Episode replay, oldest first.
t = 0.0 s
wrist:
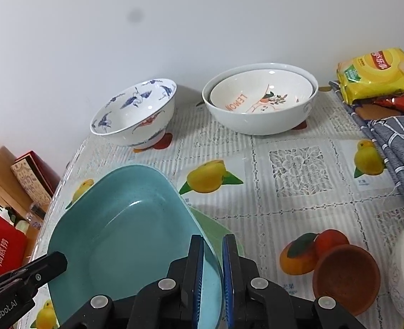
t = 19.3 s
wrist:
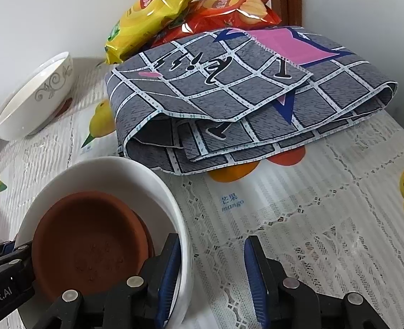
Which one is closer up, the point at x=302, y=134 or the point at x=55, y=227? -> The point at x=55, y=227.
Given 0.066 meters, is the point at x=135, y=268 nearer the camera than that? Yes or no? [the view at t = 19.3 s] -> No.
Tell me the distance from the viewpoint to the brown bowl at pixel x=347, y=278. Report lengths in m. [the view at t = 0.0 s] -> 0.155 meters.
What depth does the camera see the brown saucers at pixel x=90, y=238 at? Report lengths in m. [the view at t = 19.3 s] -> 0.115 meters.
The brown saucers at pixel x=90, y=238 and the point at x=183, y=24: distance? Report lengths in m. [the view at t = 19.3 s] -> 0.312 meters.
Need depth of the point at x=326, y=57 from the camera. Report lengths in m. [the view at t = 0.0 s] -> 0.379 meters.
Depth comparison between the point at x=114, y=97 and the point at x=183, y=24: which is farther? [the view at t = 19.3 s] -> The point at x=183, y=24.
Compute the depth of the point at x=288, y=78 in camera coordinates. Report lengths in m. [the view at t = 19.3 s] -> 0.180 meters.
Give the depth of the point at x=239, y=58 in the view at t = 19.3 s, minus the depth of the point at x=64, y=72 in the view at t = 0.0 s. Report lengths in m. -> -0.222 meters.
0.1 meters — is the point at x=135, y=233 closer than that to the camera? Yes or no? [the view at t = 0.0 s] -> No.
